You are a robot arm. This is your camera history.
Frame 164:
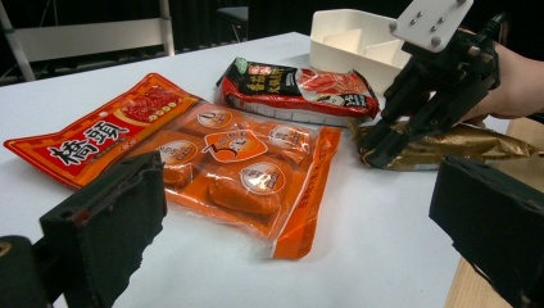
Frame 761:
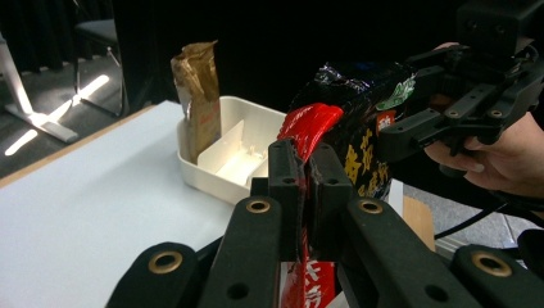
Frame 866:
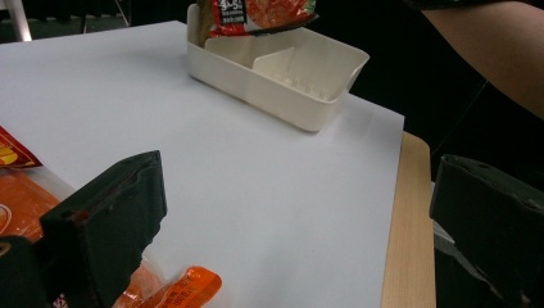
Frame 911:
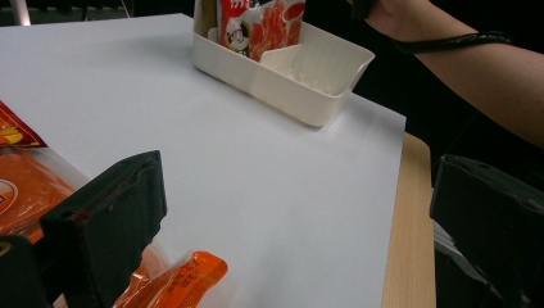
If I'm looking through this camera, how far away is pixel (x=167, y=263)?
Approx. 17.3 centimeters
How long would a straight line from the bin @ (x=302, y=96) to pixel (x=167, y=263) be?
Approx. 23.9 centimeters
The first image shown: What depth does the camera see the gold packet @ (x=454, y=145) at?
Approx. 28.1 centimeters
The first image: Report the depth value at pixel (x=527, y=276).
Approx. 6.1 centimeters
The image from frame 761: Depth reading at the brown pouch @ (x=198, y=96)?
Approx. 34.4 centimeters
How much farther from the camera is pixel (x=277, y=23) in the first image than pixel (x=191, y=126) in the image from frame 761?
121.7 centimeters
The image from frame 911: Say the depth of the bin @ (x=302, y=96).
Approx. 34.0 centimeters
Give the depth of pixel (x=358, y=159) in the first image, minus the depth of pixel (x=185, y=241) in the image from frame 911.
10.9 centimeters
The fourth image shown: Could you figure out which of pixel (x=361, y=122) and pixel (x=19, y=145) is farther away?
Pixel (x=361, y=122)
